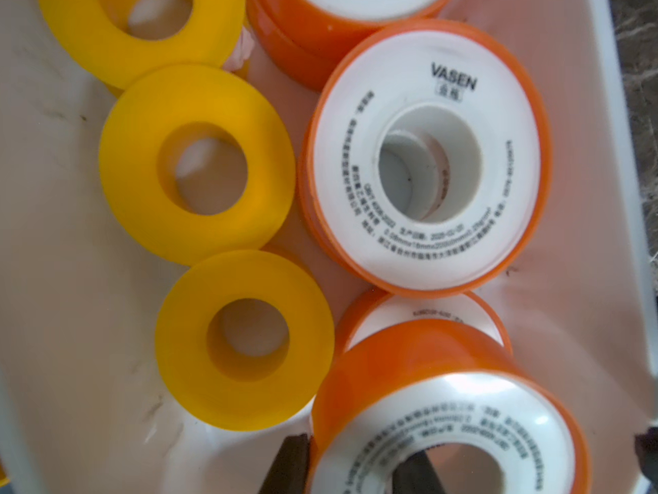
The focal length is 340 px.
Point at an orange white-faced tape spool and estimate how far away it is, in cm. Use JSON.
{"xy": [425, 387], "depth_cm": 7.5}
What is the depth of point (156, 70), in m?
0.104
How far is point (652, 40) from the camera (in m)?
0.174
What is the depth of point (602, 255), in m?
0.106
